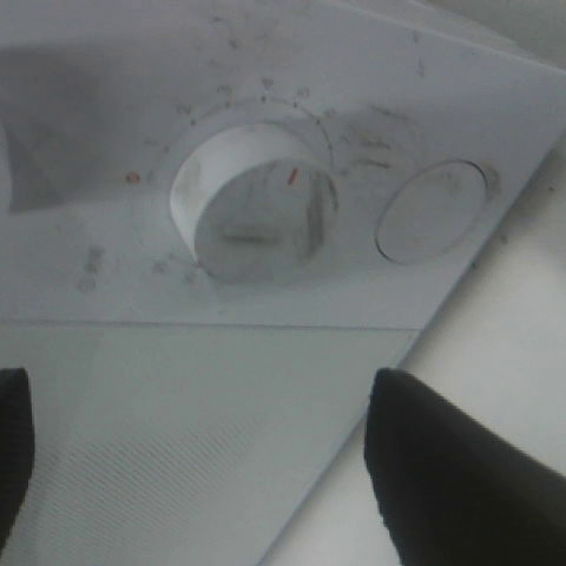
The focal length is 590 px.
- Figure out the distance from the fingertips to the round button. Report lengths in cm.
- 9.6 centimetres
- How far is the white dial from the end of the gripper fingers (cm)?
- 4.6 centimetres
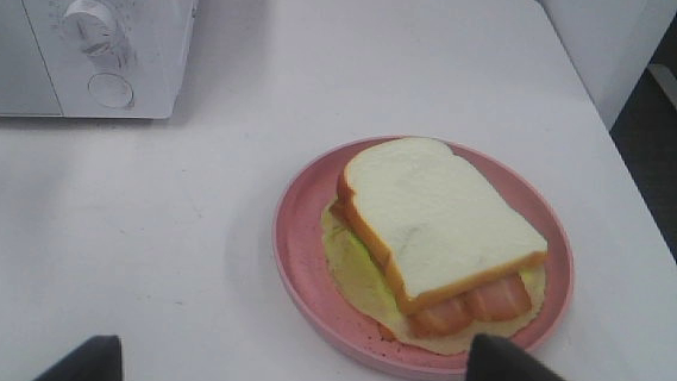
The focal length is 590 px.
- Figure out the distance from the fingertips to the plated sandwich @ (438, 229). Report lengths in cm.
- 29.2 centimetres
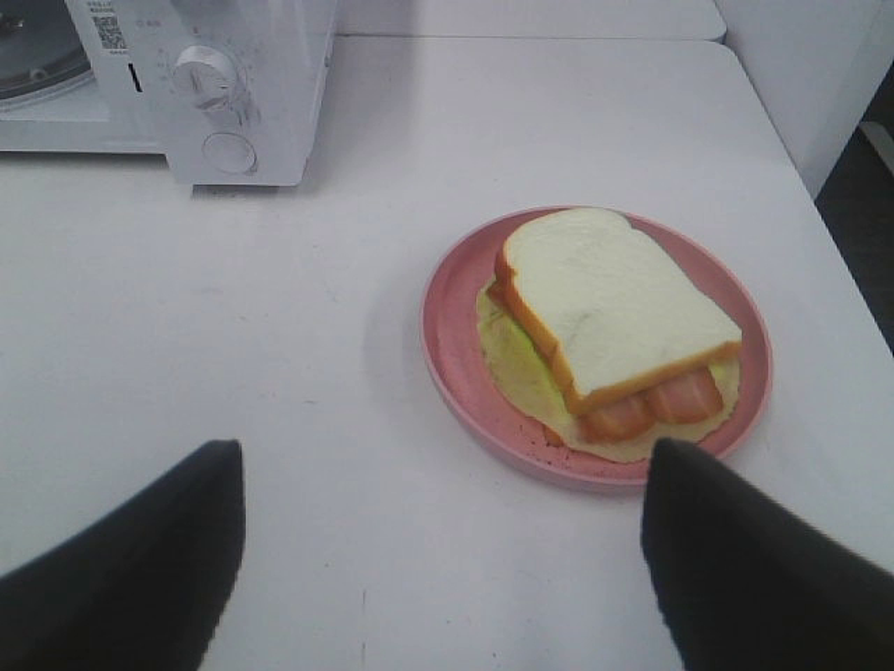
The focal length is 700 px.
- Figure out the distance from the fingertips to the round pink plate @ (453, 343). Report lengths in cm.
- 31.9 centimetres
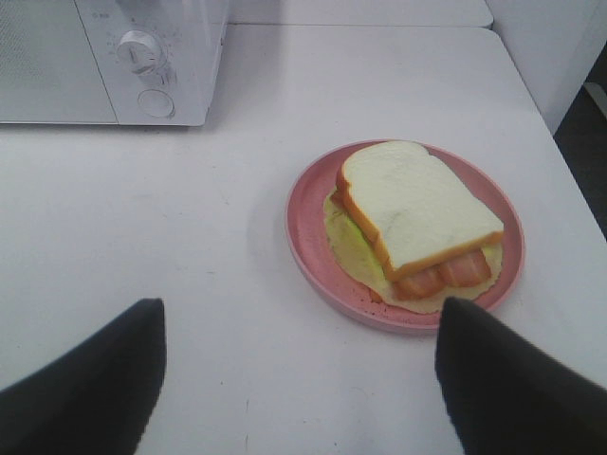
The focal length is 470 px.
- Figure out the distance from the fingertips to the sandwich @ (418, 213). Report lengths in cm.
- 29.3 centimetres
